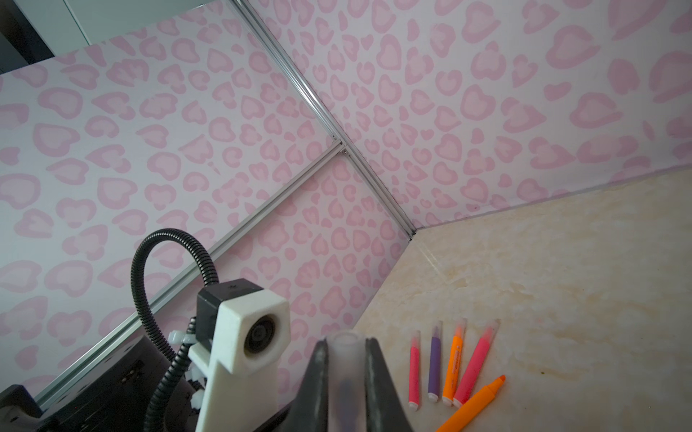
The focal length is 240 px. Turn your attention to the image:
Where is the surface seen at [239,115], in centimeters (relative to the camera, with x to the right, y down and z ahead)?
(-31.2, -28.4, 72.1)

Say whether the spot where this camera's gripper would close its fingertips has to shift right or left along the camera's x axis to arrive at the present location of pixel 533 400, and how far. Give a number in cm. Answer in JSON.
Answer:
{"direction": "right", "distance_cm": 22.4}

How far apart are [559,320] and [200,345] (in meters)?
0.42

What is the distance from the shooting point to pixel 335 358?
0.08 m

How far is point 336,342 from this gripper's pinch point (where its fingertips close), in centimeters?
1.0

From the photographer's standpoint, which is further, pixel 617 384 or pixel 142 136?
pixel 142 136

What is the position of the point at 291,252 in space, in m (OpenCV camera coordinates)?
(-0.156, 0.098, 0.721)

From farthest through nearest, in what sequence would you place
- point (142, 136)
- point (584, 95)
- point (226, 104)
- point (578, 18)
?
1. point (226, 104)
2. point (142, 136)
3. point (584, 95)
4. point (578, 18)

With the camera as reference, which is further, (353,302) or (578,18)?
(353,302)

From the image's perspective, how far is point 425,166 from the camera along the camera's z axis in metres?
0.71

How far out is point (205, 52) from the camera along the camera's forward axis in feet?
2.32

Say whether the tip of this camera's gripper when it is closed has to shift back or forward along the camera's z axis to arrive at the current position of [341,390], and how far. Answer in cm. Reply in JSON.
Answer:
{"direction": "back", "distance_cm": 2.3}

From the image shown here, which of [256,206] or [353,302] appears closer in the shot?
[256,206]

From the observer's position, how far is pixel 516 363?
0.33m

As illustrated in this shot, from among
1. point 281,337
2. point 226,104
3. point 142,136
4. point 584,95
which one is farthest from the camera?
point 226,104

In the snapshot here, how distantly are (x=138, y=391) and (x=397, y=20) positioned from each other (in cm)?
68.5

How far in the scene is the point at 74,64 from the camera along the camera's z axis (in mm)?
571

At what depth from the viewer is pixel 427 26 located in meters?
0.51

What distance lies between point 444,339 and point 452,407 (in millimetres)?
107

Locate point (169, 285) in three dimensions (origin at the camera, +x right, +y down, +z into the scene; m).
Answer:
(-0.393, 0.144, 0.544)

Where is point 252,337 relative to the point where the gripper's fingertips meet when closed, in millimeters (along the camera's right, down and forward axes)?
(-45, 6, 27)

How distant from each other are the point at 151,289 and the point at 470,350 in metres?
0.67

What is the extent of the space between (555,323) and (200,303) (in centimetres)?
42.6

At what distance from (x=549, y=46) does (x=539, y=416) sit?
515mm

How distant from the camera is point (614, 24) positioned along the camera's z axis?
0.35 m

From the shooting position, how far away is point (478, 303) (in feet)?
1.45

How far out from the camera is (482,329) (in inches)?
15.62
